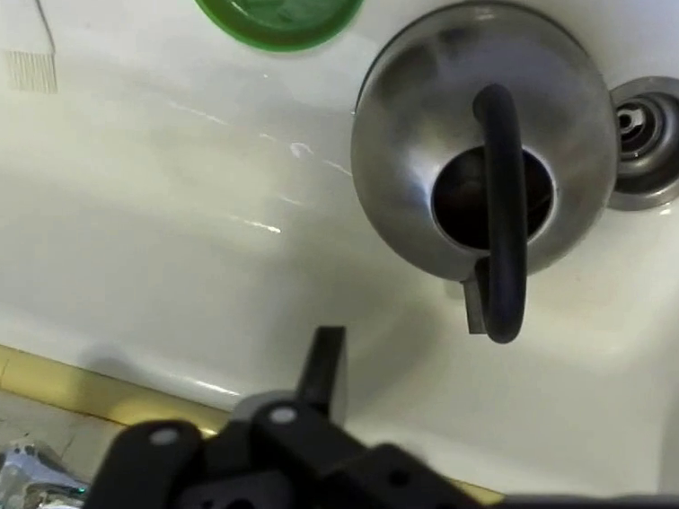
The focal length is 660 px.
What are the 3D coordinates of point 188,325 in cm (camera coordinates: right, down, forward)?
(-10.9, 5.2, 49.1)

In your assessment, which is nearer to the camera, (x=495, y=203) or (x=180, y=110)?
(x=495, y=203)

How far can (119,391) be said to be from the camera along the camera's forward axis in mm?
463

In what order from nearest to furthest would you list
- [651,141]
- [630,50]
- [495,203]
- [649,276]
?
1. [495,203]
2. [630,50]
3. [651,141]
4. [649,276]

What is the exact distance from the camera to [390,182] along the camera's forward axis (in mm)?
441

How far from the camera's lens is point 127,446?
107 millimetres

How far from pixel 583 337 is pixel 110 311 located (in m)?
0.400

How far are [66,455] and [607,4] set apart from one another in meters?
0.471

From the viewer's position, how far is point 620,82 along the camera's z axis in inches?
18.78

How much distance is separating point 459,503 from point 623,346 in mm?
555

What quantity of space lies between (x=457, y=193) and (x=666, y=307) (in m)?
0.265

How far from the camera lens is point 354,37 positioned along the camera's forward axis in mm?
488

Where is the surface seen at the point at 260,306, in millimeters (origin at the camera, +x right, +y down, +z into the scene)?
(-61, 41, 523)

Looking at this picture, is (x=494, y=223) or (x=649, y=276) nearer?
(x=494, y=223)

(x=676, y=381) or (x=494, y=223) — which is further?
(x=676, y=381)

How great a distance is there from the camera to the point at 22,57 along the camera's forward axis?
20.86 inches

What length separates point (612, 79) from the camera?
0.477 metres

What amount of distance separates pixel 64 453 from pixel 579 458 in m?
0.376

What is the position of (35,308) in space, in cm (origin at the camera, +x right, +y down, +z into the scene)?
(-20.7, 3.8, 47.2)

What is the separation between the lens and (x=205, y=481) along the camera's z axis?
0.360 ft

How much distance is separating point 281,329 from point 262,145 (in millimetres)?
148

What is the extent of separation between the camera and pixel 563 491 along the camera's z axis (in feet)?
1.597

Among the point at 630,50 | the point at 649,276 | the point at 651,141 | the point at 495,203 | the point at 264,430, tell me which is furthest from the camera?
the point at 649,276
